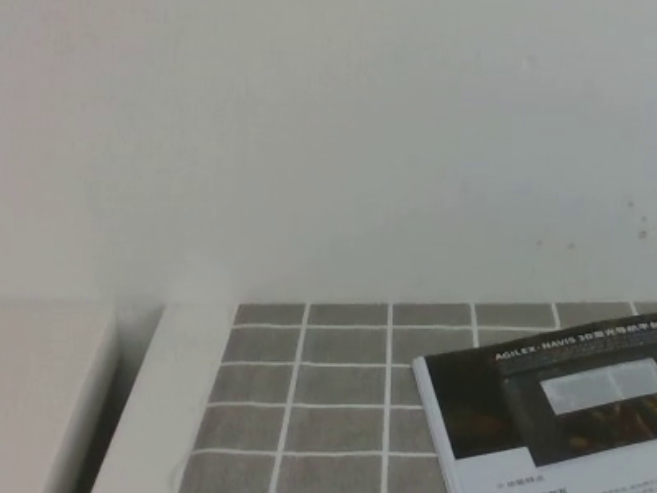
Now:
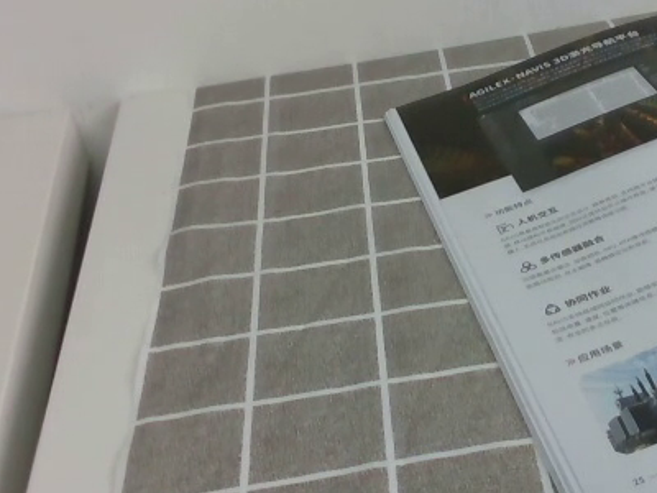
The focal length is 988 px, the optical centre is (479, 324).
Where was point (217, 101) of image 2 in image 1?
[257, 321]
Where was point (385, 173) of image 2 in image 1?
[405, 422]
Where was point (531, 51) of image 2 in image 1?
[557, 322]
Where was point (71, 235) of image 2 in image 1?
[92, 433]
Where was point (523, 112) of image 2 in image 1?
[544, 384]
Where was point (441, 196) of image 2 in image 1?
[456, 456]
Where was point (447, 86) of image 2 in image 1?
[475, 343]
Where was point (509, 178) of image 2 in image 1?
[525, 449]
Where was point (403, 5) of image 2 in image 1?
[445, 262]
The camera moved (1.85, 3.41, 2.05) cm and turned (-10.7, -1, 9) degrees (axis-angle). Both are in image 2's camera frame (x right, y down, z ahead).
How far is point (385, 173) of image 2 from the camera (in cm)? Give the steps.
Same point in image 1: (405, 422)
Lens distortion: small
Corrected for the turn = (405, 422) rotated by (10.7, 1, -9) degrees = (424, 247)
Shift in y = 247 - 173 = 74 px
Pixels from centre = 247 - 324 = -77 px
Depth = (focal length * move down - pixels from centre * move ahead) / shift = (988 * 3.41 - (-77) * 2.05) / 74 = (3369.08 - (-157.85)) / 74 = 3526.93 / 74 = 47.7 cm
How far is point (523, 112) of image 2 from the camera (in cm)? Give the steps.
Same point in image 1: (544, 384)
Lens distortion: small
Corrected for the turn = (544, 384) rotated by (10.7, 1, -9) degrees = (556, 187)
Shift in y = 187 - 112 = 75 px
Pixels from centre = 187 - 324 = -137 px
Depth = (focal length * move down - pixels from centre * move ahead) / shift = (988 * 3.41 - (-137) * 2.05) / 75 = (3369.08 - (-280.85)) / 75 = 3649.93 / 75 = 48.7 cm
